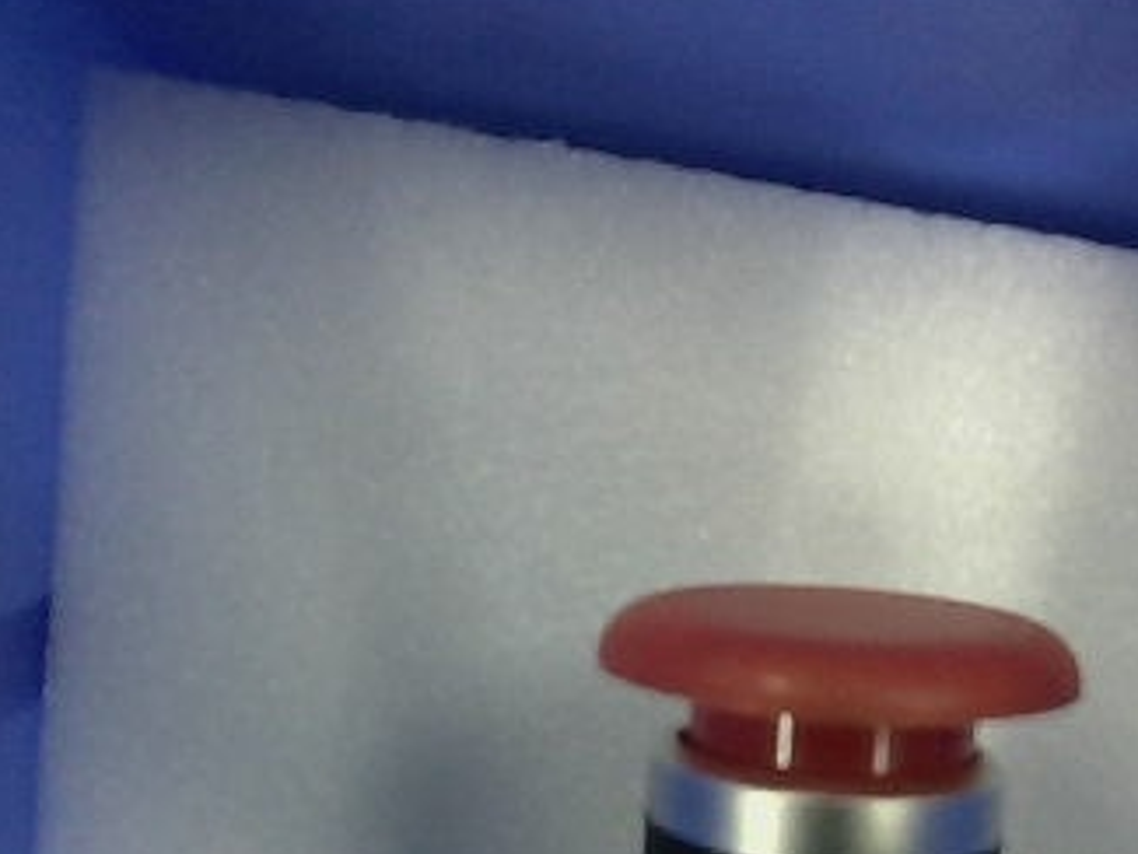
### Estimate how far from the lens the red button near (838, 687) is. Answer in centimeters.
It's roughly 12.9 centimeters from the lens.

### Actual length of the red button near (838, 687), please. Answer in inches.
around 1.5 inches

